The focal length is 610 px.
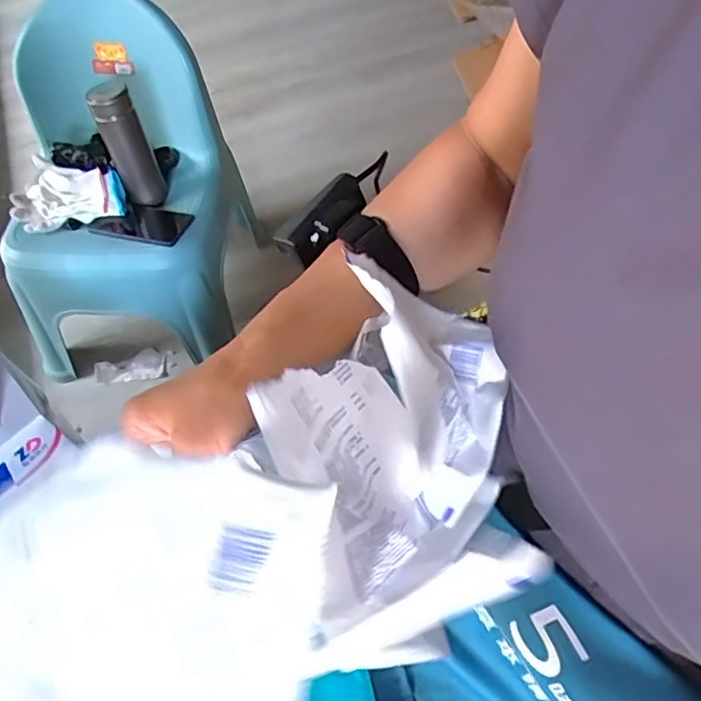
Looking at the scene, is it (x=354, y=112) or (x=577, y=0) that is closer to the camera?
(x=577, y=0)

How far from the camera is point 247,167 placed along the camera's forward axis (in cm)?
138.4

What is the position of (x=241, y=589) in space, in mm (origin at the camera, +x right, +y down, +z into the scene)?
(-37, 81, 208)

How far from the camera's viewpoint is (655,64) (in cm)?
18.9

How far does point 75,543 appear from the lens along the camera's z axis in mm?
206

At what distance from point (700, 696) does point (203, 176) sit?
90.1cm

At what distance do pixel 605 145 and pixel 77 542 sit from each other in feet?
0.745

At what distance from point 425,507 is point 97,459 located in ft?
0.606

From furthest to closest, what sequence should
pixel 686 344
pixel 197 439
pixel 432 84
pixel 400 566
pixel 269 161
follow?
pixel 432 84, pixel 269 161, pixel 197 439, pixel 400 566, pixel 686 344

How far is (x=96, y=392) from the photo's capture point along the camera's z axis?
1.065m

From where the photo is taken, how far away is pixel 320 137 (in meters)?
1.469

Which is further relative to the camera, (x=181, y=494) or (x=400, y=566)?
(x=400, y=566)

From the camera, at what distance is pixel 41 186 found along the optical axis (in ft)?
2.883

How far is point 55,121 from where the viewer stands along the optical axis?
0.978 metres

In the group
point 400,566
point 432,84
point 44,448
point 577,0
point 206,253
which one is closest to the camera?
point 577,0

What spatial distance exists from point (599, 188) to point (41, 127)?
102.6 centimetres

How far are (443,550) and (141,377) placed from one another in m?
0.881

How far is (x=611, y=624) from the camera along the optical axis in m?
0.327

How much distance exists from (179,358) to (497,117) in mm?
888

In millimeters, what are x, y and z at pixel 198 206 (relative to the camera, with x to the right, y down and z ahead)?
(-232, -220, 903)

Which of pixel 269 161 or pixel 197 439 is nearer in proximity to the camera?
pixel 197 439

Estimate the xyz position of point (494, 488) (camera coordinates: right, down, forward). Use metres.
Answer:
(0.078, 0.075, 0.339)

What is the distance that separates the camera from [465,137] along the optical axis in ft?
1.193
